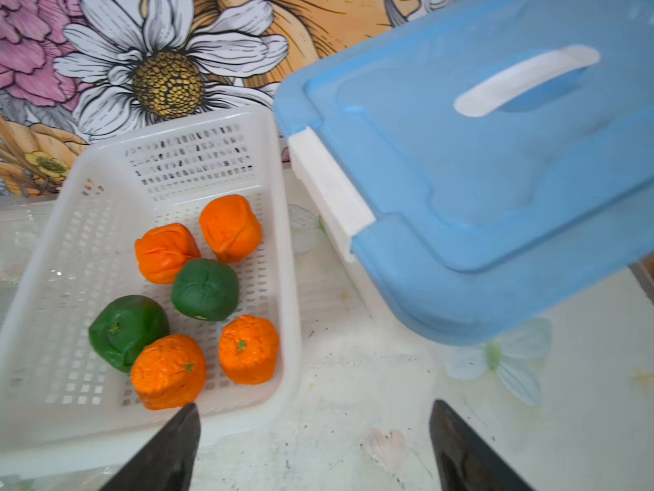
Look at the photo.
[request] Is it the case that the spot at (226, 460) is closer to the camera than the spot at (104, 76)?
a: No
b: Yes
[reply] b
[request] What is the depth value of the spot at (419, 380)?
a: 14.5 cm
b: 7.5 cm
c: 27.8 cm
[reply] c
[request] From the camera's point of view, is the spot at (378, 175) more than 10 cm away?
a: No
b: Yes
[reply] b
